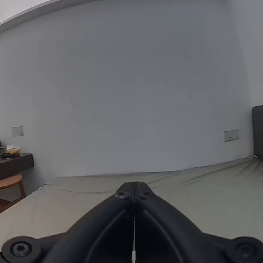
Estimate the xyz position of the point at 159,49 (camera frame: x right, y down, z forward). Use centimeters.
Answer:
(26.3, -76.0, 136.2)

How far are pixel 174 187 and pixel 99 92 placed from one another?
40.12 inches

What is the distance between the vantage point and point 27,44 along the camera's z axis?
1434mm

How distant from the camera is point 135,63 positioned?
4.546 ft

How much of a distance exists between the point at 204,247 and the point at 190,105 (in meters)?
1.45

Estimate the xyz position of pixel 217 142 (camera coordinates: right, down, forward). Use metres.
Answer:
(0.813, 0.122, 1.390)

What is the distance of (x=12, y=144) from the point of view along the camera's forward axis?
1.39 metres

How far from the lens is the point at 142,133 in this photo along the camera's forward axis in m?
1.43

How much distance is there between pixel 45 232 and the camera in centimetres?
63.5

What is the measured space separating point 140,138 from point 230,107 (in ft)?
3.03

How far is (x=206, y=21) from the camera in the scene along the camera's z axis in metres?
1.30

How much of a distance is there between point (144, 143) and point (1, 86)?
179.6cm

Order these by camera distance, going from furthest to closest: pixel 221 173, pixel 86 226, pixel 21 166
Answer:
pixel 21 166
pixel 221 173
pixel 86 226

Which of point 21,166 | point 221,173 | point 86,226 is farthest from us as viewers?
point 21,166

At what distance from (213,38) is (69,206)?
1904 mm

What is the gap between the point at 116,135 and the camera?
1442 mm

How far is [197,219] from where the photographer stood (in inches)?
26.40

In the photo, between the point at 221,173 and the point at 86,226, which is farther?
the point at 221,173

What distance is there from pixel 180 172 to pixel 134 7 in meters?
1.68

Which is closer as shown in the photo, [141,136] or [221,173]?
[221,173]

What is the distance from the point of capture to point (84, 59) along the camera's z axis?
1410 millimetres

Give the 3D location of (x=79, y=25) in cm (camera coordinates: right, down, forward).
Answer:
(-56.1, -109.5, 138.6)
